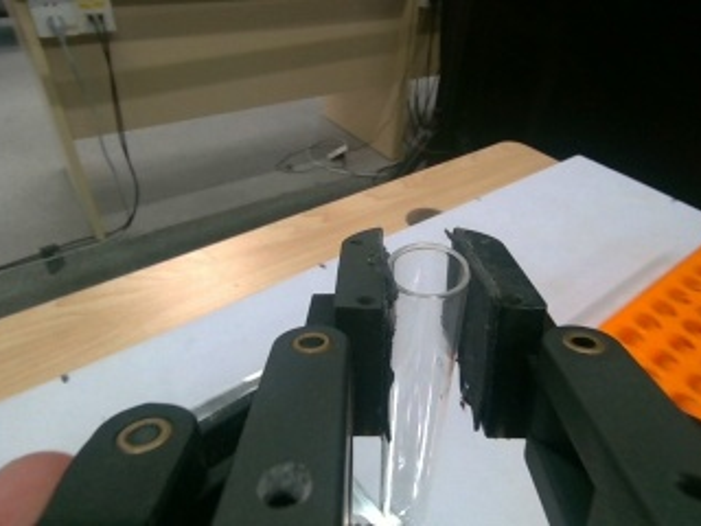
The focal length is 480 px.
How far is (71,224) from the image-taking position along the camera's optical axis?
160.8 centimetres

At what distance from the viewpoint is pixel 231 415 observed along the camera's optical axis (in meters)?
0.07

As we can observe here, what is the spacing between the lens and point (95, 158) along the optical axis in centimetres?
164.2

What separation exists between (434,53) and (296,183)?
27.74 inches

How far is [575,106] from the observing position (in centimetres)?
123.0

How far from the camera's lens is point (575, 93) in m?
1.22

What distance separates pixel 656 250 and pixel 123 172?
1786 millimetres

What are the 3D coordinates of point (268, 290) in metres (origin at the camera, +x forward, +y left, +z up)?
(0.379, 0.064, -0.022)

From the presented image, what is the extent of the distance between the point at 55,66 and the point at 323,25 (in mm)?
771

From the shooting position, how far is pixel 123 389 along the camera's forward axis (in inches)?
11.91

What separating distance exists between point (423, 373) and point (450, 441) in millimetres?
215

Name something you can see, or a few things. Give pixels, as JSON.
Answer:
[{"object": "clear glass tube", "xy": [421, 362]}]

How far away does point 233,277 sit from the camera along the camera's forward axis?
0.42m

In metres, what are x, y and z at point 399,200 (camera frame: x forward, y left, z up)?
(0.530, -0.055, 0.070)

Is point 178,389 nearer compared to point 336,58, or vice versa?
point 178,389

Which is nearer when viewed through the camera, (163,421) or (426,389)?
(163,421)

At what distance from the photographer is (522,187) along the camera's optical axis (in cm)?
52.4

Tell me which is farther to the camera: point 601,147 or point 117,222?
point 117,222
